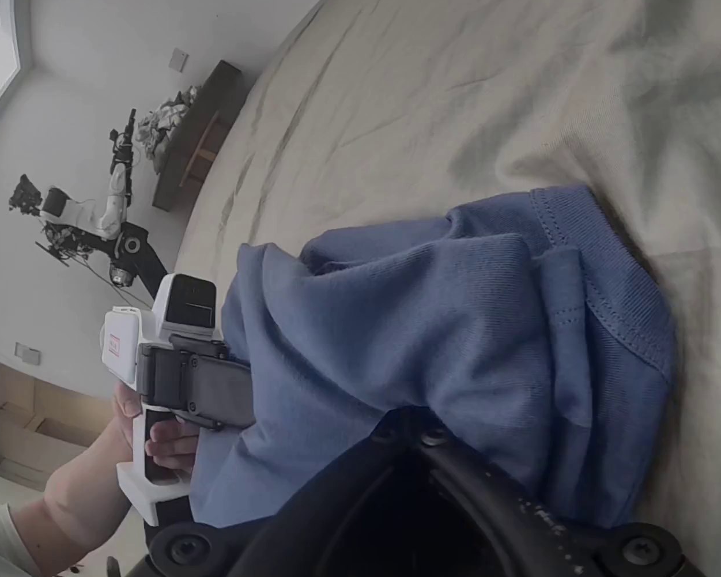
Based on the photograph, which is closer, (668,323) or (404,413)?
(668,323)

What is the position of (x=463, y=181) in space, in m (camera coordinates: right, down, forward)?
(0.042, -0.045, 0.128)

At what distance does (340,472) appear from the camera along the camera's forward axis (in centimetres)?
7.4

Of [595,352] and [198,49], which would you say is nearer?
[595,352]

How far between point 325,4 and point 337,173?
3.370ft

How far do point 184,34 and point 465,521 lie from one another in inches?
80.30

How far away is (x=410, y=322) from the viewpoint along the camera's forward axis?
0.10 m

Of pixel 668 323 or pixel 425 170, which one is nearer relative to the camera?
pixel 668 323

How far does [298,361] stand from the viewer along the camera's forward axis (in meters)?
0.12

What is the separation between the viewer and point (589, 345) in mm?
75

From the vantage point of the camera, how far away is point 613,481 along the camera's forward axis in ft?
0.20

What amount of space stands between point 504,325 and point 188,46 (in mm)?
2045

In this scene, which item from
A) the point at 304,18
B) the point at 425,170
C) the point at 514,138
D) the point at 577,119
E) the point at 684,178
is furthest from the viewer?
the point at 304,18

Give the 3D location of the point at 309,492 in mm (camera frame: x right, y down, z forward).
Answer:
(-14, 48, 68)

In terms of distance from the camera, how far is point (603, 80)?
82 mm

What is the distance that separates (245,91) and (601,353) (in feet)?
6.84

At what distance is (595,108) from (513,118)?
1.43 inches

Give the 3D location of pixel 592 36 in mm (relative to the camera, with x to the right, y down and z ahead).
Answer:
(95, -111, 87)

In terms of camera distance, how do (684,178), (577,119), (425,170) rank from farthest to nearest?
1. (425,170)
2. (577,119)
3. (684,178)

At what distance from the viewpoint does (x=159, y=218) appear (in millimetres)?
2038

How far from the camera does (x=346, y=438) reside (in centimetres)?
11.6

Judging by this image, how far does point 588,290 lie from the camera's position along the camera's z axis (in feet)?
0.25

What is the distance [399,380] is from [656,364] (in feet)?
0.25
